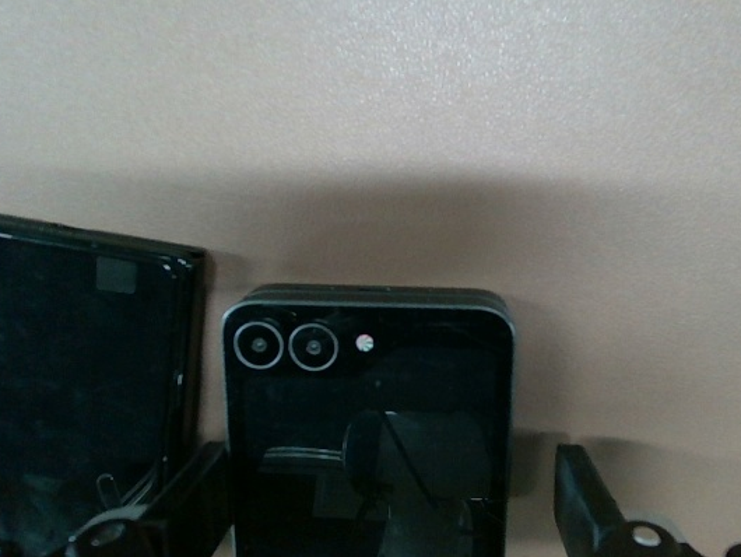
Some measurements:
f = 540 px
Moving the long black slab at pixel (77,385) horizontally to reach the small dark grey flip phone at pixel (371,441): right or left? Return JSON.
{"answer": "right"}

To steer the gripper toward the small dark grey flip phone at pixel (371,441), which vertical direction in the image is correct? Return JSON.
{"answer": "up"}

